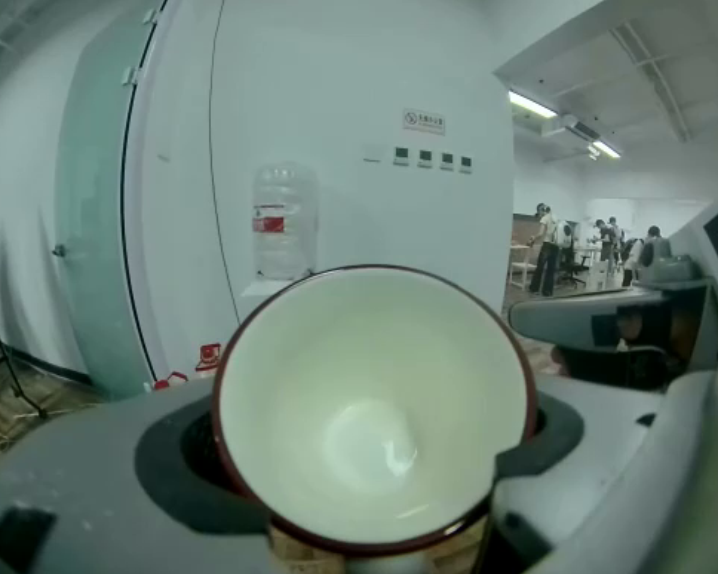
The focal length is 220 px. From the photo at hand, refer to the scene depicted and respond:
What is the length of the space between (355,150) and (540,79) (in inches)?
142.43

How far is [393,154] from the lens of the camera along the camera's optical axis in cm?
98.5

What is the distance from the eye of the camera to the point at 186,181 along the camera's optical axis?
83.5 cm

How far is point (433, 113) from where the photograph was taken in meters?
0.945

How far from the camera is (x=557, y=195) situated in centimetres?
355.1

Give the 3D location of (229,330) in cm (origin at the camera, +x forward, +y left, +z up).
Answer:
(108.0, 66.7, -23.5)

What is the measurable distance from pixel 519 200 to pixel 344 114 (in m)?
4.157

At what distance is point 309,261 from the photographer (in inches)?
34.60

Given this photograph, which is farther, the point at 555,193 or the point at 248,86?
the point at 555,193

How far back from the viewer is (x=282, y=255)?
80.4 cm

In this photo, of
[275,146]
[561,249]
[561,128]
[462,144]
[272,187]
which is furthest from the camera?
[561,249]

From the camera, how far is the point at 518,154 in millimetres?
3165

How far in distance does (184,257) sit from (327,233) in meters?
0.714

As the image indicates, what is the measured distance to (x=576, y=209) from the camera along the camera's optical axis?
371.8 cm

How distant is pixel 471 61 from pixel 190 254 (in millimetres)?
1942

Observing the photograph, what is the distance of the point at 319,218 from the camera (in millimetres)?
1021

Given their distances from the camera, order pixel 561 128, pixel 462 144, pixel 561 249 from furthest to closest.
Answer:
pixel 561 249
pixel 561 128
pixel 462 144

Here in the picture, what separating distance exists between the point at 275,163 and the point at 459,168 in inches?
37.66

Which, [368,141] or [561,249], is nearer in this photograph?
[368,141]

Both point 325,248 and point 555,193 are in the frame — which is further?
point 555,193

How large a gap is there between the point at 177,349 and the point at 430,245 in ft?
4.683

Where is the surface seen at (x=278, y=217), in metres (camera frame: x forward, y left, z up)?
(0.761, 0.296, 0.247)

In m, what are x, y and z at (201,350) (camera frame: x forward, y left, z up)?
(1.072, 0.844, -0.362)
